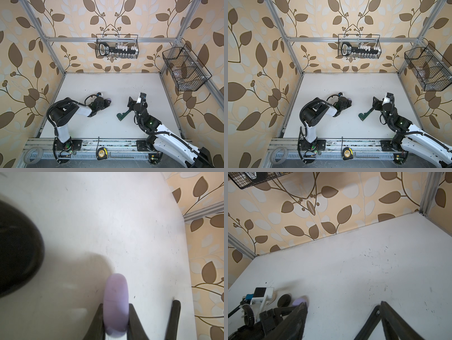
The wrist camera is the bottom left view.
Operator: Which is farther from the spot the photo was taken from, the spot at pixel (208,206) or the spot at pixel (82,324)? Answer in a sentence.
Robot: Comparing the spot at pixel (208,206) with the spot at pixel (82,324), the object at greater depth is the spot at pixel (208,206).
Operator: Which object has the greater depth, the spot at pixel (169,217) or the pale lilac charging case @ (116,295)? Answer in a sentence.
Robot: Given the spot at pixel (169,217) and the pale lilac charging case @ (116,295), the farther one from the lens is the spot at pixel (169,217).
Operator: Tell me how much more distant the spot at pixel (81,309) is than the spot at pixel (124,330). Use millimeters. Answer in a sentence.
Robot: Measured from the camera, the spot at pixel (81,309) sits behind the spot at pixel (124,330) by 22 millimetres.
